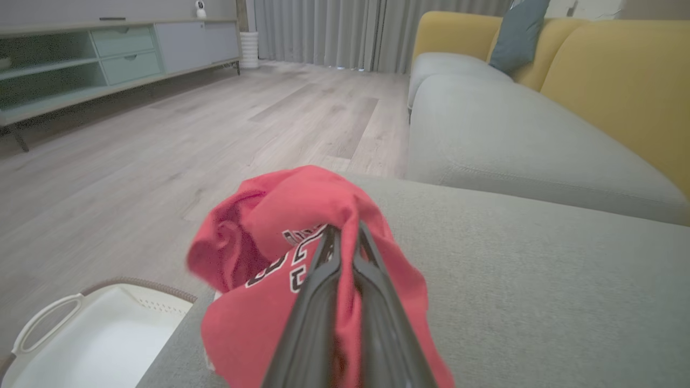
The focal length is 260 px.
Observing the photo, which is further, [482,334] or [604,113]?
[604,113]

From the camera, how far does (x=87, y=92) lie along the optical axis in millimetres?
1379

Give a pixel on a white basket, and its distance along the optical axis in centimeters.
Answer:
[102,339], 44.5 centimeters

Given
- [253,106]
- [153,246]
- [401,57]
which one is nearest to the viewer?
[153,246]

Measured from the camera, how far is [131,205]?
903mm

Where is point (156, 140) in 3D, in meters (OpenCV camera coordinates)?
(-0.973, -0.337, 1.332)

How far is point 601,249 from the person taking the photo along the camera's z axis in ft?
0.959

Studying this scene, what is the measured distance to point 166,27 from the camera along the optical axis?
68.89 inches

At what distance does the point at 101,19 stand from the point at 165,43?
1.353 ft

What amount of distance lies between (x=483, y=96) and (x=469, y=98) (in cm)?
9.3

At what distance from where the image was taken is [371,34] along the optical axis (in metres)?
3.162

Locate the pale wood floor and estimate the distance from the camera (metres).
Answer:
[161, 156], 1.204 metres

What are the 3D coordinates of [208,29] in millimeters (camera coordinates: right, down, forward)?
(-1143, -1481, 2149)

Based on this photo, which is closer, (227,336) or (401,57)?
(227,336)

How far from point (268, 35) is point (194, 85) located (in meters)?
1.746

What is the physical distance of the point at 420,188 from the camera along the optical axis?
40.0 cm

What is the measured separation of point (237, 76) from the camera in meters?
2.619

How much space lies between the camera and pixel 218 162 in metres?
1.186

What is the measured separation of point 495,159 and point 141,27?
7.136 feet
